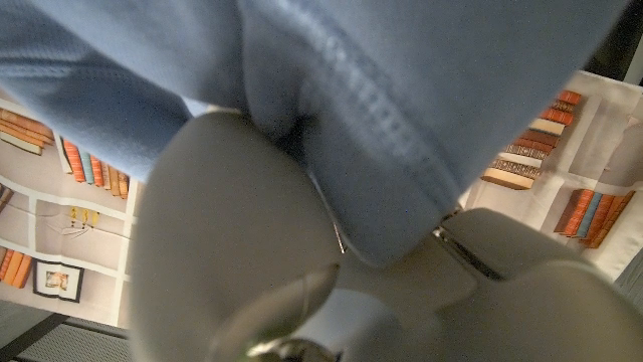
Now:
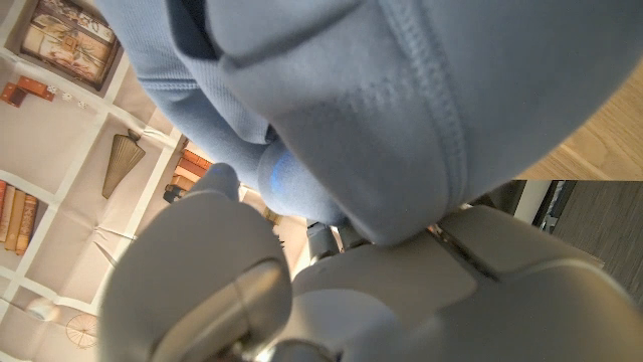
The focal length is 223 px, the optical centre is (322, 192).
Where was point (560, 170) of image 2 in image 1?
out of view
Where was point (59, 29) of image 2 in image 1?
out of view
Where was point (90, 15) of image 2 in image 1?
out of view
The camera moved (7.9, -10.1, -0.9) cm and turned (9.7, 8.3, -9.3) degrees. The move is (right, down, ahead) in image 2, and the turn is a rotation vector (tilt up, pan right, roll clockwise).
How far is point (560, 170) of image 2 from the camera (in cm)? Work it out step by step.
Match in image 1: out of view, so can't triangulate
Depth by eye ≈ 28.6 cm
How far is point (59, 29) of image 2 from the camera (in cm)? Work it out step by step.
Match in image 1: out of view, so can't triangulate
Depth by eye ≈ 41.8 cm
